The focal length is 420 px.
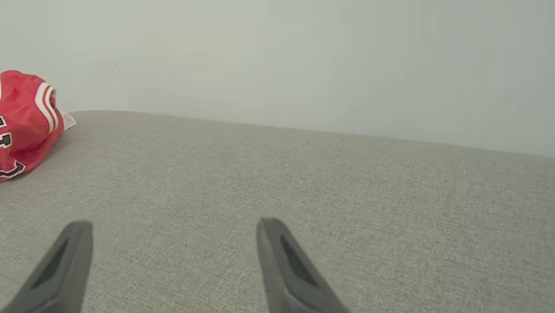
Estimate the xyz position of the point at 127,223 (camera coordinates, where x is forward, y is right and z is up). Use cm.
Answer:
(28.7, -11.0, -4.8)

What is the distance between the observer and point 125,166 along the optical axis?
14.70 inches

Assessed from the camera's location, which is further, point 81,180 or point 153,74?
point 153,74

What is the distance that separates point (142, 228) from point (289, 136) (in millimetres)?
192

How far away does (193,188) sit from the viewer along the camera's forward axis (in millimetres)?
325

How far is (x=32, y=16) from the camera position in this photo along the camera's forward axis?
764 mm

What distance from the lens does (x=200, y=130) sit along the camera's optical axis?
17.92 inches

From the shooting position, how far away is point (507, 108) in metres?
0.517

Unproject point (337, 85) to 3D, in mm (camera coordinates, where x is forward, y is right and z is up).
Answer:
(587, 74, 91)

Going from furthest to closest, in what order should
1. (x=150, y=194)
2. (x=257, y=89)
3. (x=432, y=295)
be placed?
(x=257, y=89) > (x=150, y=194) > (x=432, y=295)

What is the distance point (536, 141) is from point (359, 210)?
327 millimetres

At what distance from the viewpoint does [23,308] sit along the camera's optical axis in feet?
0.225

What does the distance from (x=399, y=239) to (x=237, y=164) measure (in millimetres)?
154

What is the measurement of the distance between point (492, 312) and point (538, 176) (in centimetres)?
15.3

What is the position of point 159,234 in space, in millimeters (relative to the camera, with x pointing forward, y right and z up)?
(272, -81, -53)

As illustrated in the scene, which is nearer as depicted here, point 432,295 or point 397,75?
point 432,295

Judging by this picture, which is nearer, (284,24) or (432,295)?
(432,295)

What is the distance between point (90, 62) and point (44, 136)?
1.286 ft

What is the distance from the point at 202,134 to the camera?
0.439 metres

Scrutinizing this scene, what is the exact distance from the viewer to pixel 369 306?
0.212 metres

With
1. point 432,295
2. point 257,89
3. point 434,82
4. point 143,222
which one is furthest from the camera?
point 257,89

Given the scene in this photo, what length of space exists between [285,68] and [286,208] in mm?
351

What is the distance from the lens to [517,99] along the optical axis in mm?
511
